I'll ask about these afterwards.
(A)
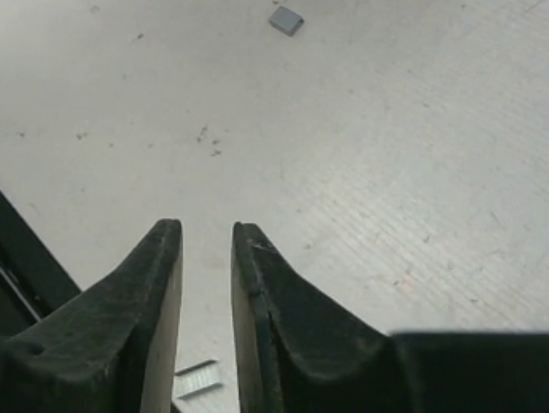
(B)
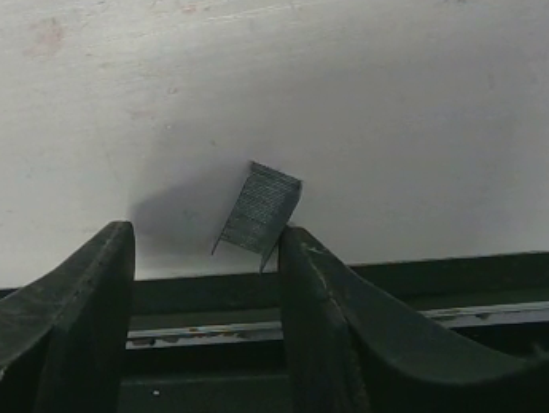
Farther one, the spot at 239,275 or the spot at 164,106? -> spot at 239,275
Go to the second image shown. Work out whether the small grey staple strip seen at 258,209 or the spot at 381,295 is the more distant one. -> small grey staple strip seen at 258,209
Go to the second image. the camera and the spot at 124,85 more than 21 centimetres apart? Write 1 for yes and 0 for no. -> 0
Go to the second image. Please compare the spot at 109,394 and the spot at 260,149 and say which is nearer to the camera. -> spot at 109,394
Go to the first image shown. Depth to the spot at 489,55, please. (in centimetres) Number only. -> 34.2
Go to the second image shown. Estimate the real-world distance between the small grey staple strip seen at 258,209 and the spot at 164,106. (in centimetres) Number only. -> 3.3
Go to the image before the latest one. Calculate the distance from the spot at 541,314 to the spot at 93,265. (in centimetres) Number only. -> 23.9
